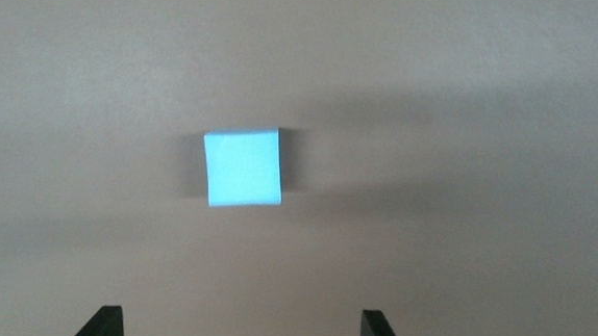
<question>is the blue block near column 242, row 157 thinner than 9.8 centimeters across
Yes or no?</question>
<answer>Yes.</answer>
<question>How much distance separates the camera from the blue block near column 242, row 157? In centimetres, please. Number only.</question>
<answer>32.4</answer>
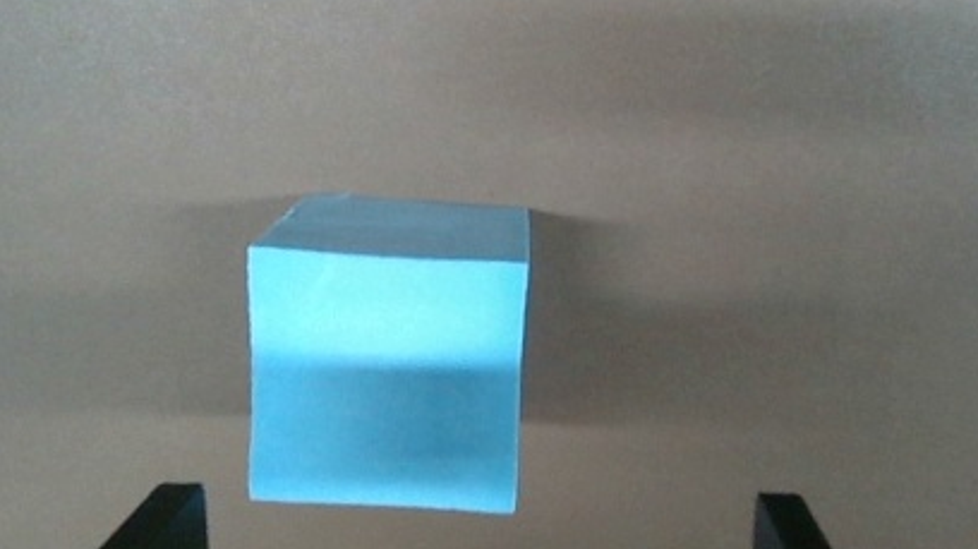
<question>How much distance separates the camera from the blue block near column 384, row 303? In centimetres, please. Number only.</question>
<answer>19.4</answer>
